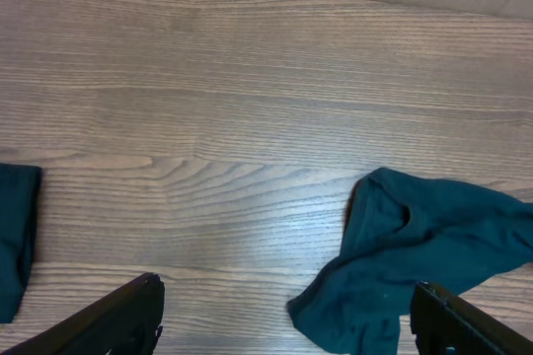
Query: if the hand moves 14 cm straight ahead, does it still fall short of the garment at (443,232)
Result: Yes
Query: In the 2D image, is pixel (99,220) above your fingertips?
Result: Yes.
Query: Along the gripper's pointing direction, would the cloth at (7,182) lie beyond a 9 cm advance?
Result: Yes
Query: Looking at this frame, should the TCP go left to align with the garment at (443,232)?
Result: No
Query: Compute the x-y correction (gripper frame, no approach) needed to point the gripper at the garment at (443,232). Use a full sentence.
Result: Aligning the claw with the garment at (443,232) in the gripper's frame takes 18.0 cm to the right and 15.0 cm down.
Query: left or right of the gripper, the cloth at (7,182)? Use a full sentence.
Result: Relative to the end effector, the cloth at (7,182) falls on the left.
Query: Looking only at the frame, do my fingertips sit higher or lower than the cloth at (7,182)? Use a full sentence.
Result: In the frame, the fingertips appear lower than the cloth at (7,182).
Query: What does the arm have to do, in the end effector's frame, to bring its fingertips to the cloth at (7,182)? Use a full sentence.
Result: In the end effector's own frame, reaching the cloth at (7,182) takes a move of 28.1 cm to the left, 7.1 cm down and 21.0 cm forward.
